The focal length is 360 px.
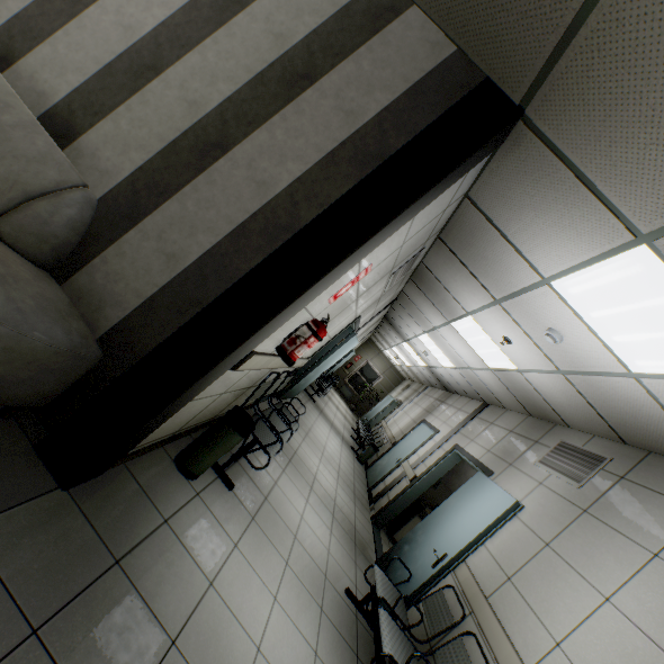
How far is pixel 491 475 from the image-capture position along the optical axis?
516 cm

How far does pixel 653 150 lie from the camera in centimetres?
159

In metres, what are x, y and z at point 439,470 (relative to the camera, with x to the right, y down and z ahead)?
(2.04, 2.62, 6.80)

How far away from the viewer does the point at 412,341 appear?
9.92m

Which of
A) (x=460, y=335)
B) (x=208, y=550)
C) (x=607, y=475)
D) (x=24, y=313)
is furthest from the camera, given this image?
(x=460, y=335)

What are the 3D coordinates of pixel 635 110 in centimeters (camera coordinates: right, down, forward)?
(134, -97, 154)

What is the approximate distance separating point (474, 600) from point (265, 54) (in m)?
4.76

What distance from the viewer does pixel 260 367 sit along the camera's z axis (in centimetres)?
289

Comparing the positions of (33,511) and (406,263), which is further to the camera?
(406,263)

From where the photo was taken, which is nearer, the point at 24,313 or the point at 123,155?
the point at 24,313

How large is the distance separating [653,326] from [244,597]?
332 cm

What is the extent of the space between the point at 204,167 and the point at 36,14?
1.52m

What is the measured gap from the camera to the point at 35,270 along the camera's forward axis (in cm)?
198

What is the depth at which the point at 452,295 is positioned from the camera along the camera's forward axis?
4.92 metres

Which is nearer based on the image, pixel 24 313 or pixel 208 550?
pixel 24 313

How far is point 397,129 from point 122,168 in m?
1.64

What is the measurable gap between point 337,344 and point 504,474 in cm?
359

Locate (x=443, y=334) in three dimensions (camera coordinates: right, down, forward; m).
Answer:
(2.11, 0.05, 6.72)

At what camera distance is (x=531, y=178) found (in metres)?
2.30

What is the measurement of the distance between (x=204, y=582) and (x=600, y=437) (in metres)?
4.36

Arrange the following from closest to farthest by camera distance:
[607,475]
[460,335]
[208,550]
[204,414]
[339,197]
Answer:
[339,197]
[208,550]
[204,414]
[607,475]
[460,335]

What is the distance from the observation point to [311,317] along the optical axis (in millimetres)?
2919

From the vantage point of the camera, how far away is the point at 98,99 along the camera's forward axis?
2198 mm
